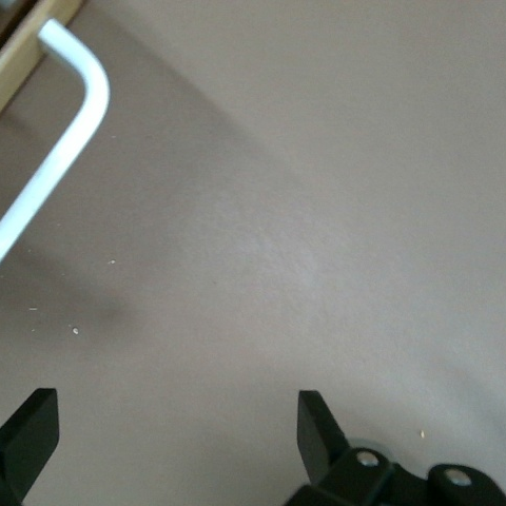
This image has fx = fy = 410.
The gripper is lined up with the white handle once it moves 2.2 in left and 6.2 in up.
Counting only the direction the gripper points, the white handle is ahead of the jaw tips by 1.6 in.
